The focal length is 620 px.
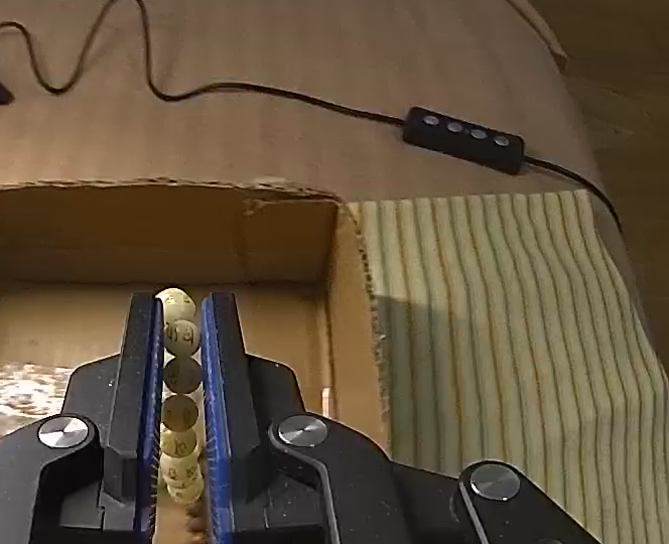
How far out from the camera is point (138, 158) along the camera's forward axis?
0.318 metres

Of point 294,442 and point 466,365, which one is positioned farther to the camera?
point 466,365

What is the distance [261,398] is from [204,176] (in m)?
0.240

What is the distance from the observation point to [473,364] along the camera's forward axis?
0.262 meters

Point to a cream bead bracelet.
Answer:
(181,394)

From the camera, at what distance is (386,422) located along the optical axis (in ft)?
0.604

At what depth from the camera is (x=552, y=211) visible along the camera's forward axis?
0.309m

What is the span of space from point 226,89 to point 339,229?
0.531ft

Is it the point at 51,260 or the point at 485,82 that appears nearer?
the point at 51,260

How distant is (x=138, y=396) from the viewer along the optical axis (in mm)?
87

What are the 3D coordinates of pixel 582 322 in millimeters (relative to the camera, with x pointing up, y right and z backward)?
(-28, 118, -277)

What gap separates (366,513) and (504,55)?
0.376 meters

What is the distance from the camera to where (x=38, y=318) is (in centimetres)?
25.0

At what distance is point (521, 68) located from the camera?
38.5cm

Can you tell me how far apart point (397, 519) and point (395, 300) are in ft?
0.677

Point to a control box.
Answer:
(461, 127)

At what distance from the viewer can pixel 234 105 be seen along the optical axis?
34.3 centimetres

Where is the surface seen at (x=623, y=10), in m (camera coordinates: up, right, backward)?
(0.459, 0.590, -1.040)

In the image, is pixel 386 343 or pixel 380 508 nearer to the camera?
pixel 380 508
